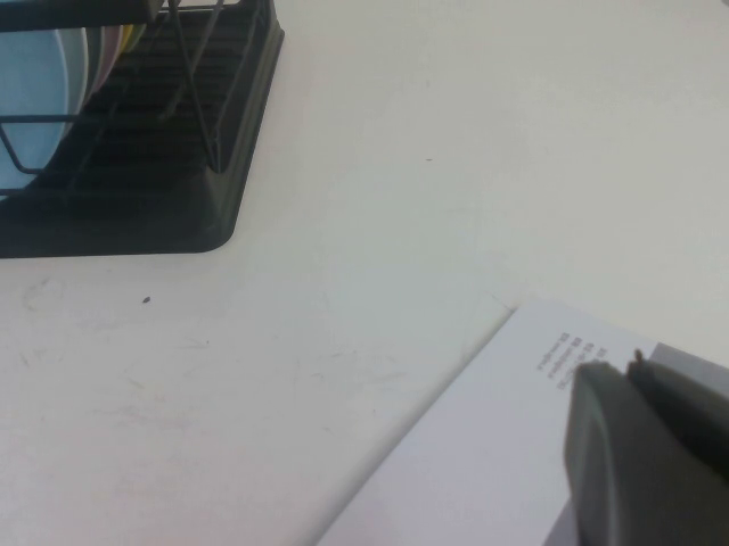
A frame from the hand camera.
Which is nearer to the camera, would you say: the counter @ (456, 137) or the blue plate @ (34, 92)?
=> The blue plate
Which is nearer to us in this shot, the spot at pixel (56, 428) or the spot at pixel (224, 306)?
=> The spot at pixel (56, 428)
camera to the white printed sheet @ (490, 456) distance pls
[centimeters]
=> 25.2 cm
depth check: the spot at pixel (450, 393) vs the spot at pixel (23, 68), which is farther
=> The spot at pixel (23, 68)
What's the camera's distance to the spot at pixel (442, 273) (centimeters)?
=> 34.4 cm
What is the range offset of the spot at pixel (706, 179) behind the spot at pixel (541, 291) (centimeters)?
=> 6.4 cm
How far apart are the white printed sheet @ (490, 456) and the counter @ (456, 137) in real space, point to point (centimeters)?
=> 24.5 cm
